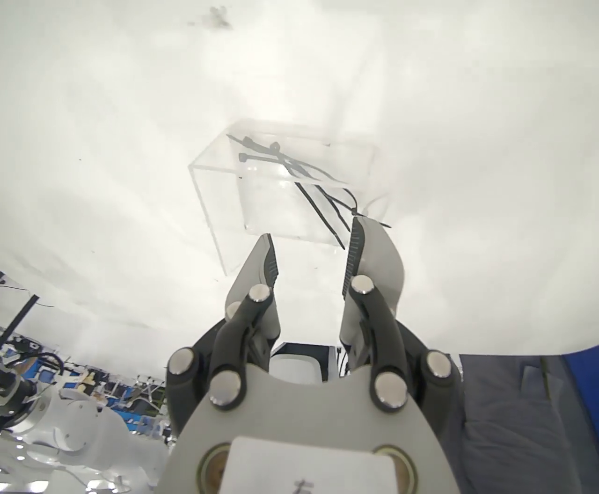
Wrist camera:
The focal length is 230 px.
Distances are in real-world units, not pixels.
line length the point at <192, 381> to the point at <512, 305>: 29 centimeters
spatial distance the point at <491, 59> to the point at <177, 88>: 15 centimeters
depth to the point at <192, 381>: 6 centimeters
